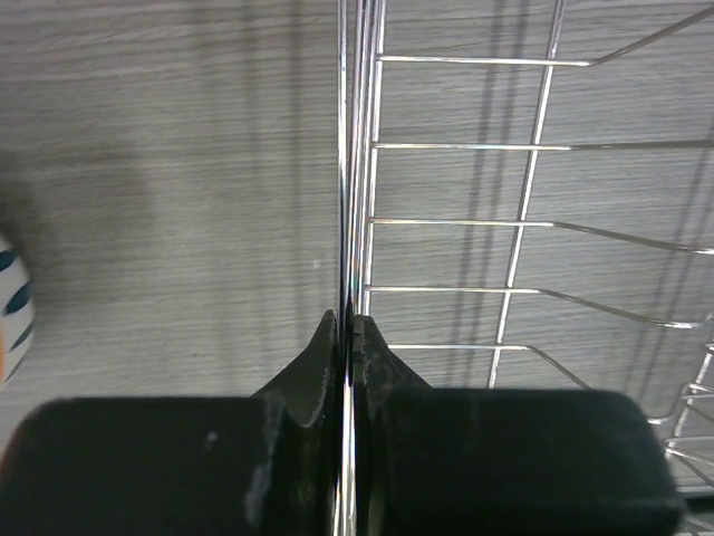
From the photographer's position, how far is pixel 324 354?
0.352 ft

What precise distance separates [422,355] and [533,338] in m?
0.06

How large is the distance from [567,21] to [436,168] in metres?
0.08

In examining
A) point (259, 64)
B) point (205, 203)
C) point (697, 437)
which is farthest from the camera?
point (697, 437)

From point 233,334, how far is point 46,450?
19.3 cm

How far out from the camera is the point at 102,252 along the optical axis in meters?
0.20

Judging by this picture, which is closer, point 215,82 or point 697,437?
point 215,82

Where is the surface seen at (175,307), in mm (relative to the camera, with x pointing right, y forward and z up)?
(-88, 211, -18)

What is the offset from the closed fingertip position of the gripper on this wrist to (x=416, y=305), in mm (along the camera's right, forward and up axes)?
(33, 72, 1)

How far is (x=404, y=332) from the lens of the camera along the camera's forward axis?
227 millimetres

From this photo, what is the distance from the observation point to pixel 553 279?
22.2 cm

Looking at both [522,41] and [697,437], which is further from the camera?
[697,437]

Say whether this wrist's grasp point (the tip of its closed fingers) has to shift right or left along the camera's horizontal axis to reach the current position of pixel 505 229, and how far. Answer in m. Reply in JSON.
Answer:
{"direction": "right", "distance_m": 0.074}

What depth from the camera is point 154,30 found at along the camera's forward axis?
16.6 centimetres

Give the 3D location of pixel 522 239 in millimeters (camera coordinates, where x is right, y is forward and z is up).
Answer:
(80, 212, 15)

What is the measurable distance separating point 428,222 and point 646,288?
0.13m

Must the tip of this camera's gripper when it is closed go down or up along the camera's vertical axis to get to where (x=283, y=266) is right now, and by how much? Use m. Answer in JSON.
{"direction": "up", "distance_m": 0.020}

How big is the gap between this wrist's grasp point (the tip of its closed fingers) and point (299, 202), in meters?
0.07

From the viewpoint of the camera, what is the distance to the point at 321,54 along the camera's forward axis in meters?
0.17

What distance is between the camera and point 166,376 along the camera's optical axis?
22.7 centimetres

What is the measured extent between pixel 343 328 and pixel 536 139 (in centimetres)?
12.9

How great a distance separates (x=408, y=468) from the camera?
3.9cm

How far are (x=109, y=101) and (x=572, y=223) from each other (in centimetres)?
21.2

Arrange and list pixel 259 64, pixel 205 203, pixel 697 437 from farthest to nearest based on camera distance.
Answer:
pixel 697 437
pixel 205 203
pixel 259 64

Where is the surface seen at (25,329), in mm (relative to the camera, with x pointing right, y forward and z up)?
(-134, 175, -24)

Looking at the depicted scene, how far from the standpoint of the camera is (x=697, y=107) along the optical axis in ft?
0.64
